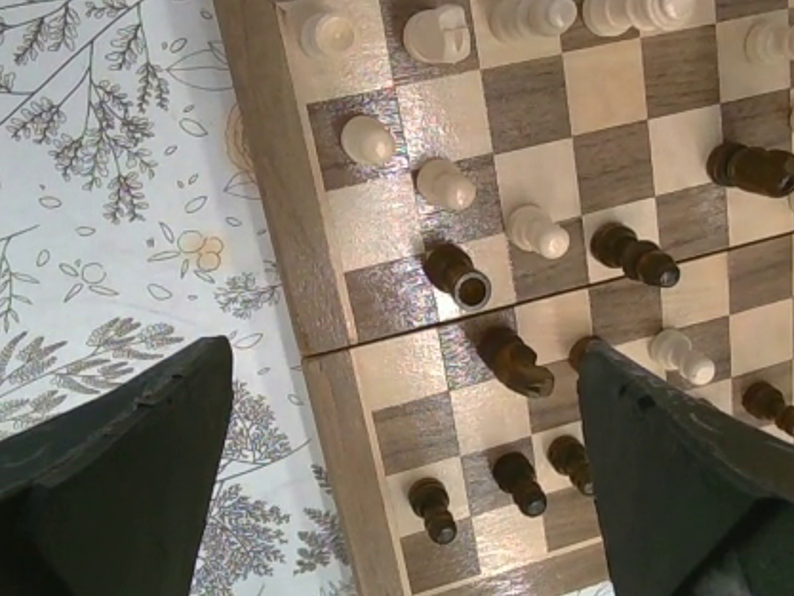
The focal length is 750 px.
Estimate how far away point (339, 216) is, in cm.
26.0
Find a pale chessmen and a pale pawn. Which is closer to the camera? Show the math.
Pale chessmen: pixel (435, 33), depth ≈ 22.0 cm
Pale pawn: pixel (671, 349), depth ≈ 29.9 cm
Comparison: 22.0 < 29.9
Answer: pale chessmen
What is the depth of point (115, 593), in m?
0.09
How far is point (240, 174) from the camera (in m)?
0.27
